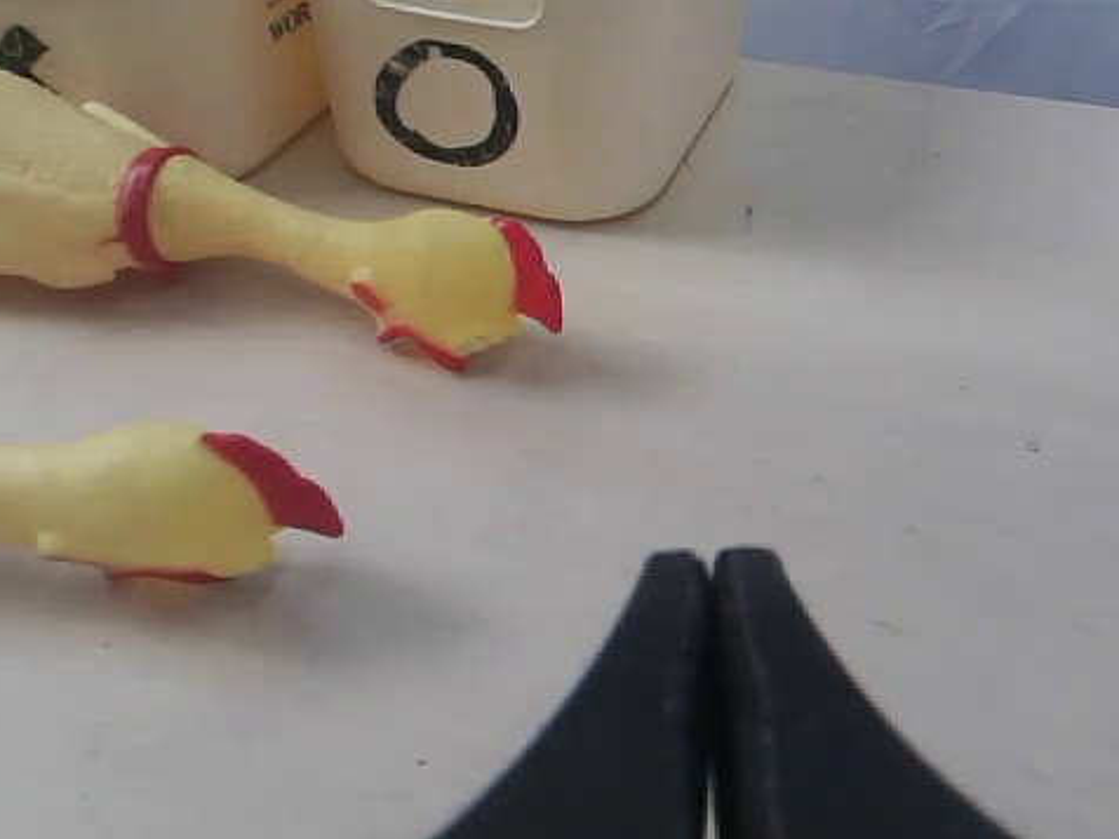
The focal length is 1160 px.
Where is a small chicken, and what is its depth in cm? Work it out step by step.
Position in the image: (163, 501)
Opposite edges: (147, 576), (156, 424)
Span in the image = sqrt((156 - 147)**2 + (576 - 424)**2) = 152 px
Real span ~ 4.1 cm
Depth = focal length * real span / span in the image = 1160 * 4.1 / 152 = 31.3 cm
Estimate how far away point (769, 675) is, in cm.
8.9
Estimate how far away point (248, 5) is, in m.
0.490
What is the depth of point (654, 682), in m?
0.088
